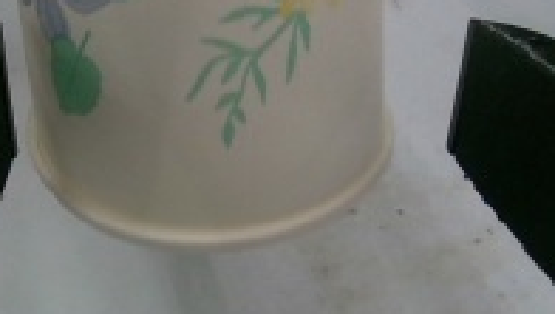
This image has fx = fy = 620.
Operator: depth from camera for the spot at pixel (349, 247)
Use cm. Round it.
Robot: approx. 23 cm
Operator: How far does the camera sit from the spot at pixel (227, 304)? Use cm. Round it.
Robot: approx. 21 cm
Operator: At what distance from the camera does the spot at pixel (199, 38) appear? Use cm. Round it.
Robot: approx. 9 cm
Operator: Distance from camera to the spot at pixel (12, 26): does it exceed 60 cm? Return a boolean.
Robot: false
